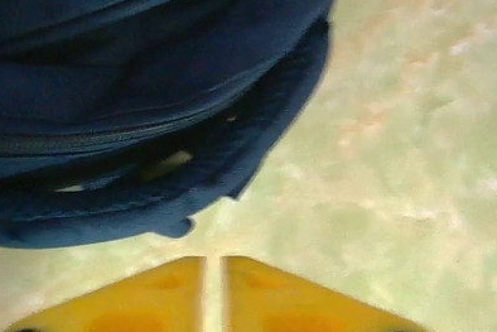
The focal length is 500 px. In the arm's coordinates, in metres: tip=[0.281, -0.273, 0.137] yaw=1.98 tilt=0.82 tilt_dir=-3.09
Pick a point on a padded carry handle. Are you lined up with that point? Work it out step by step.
Padded carry handle: pixel (120, 191)
Spot straight below the gripper: (133, 235)
Error right in the picture: about -0.005 m
Error up in the picture: about 0.014 m
Picture right, in the arm's axes = (cos(yaw), sin(yaw)) = (cos(1.98), sin(1.98)) = (-0.398, 0.917)
Picture up, in the arm's axes = (-sin(yaw), cos(yaw)) = (-0.917, -0.398)
Move = error right * picture right + error up * picture up = -0.005 * (-0.398, 0.917) + 0.014 * (-0.917, -0.398) = (-0.011, -0.010) m
Target = tip + move = (0.281, -0.273) + (-0.011, -0.010) = (0.270, -0.283) m
Distance to move = sqrt((-0.011)^2 + (-0.010)^2) = 0.015 m
Lined up (within 0.02 m)? 0.015 < 0.02, so yes
